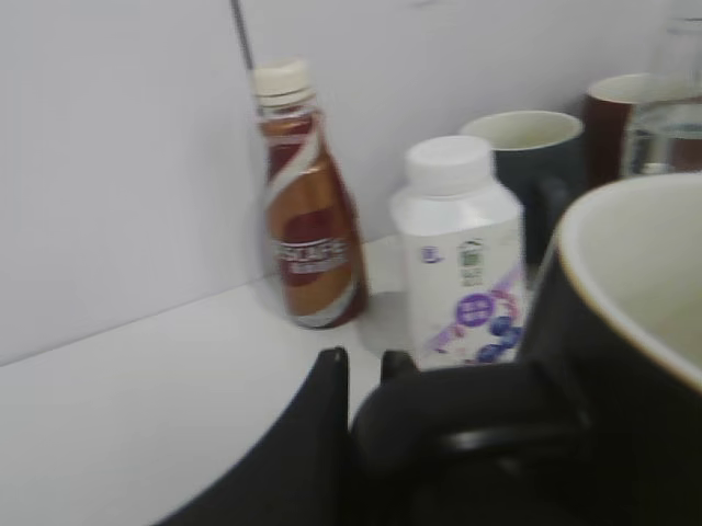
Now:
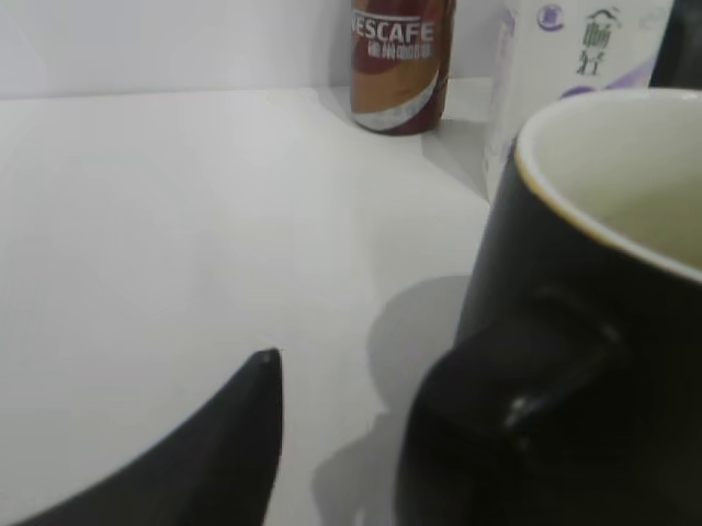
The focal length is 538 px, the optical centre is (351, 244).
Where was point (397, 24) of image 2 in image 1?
[311, 247]
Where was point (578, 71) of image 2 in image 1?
[464, 285]
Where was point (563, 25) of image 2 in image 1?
[440, 258]
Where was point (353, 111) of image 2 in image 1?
[292, 314]
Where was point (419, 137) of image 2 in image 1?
[353, 322]
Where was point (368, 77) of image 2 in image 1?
[297, 288]
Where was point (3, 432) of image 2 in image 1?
out of view
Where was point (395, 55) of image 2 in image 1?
[316, 269]
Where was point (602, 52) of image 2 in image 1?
[478, 268]
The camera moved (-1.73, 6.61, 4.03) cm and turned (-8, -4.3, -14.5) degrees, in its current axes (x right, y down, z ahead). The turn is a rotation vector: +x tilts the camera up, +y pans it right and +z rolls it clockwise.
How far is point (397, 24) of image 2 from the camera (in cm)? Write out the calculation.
In image 1: (311, 247)
Lens distortion: small
Without the rotation = (311, 247) rotated by (8, 4.3, 14.5) degrees = (361, 167)
Parallax in y = 167 - 24 = 143 px
Pixels from centre = 167 - 244 = -77 px
Depth = (focal length * move down - pixels from centre * move ahead) / parallax = (538 * 6.61 - (-77) * 4.03) / 143 = (3556.18 - (-310.31)) / 143 = 3866.49 / 143 = 27.0 cm
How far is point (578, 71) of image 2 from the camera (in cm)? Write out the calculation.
In image 1: (464, 285)
Lens distortion: small
Without the rotation = (464, 285) rotated by (8, 4.3, 14.5) degrees = (501, 243)
Parallax in y = 243 - 71 = 172 px
Pixels from centre = 243 - 244 = -1 px
Depth = (focal length * move down - pixels from centre * move ahead) / parallax = (538 * 6.61 - (-1) * 4.03) / 172 = (3556.18 - (-4.03)) / 172 = 3560.21 / 172 = 20.7 cm
